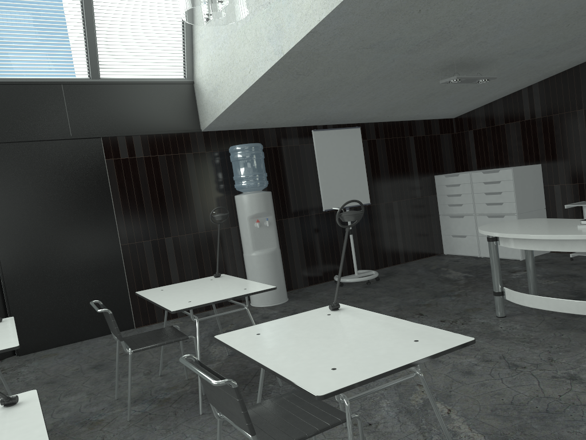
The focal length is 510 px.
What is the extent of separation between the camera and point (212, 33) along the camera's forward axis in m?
5.02

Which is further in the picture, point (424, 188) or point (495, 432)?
point (424, 188)

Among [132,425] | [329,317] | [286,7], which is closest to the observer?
[329,317]

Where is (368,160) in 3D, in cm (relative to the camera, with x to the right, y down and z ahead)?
(101, -80, 682)

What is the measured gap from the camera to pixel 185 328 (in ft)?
16.6

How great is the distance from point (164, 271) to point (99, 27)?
253 centimetres

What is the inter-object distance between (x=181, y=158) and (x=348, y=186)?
2.01m

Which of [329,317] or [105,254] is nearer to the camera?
[329,317]

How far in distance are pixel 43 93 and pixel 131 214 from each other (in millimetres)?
1409

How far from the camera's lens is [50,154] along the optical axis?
16.0 feet

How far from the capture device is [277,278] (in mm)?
5570

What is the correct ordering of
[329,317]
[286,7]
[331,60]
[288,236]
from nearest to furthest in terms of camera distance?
[329,317] → [286,7] → [331,60] → [288,236]

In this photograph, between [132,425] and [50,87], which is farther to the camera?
[50,87]

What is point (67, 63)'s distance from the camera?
195 inches

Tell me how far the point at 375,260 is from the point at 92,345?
146 inches

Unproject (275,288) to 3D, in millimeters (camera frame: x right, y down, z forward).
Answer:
(-112, 440, 3262)

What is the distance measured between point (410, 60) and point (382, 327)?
128 inches

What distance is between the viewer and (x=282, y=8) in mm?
3895

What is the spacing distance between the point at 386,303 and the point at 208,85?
2.90 metres

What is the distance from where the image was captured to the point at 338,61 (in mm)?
4336

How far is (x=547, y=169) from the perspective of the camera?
21.4 feet

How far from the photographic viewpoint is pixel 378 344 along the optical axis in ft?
6.39

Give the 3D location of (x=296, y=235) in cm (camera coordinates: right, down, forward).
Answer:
(4, 19, 624)
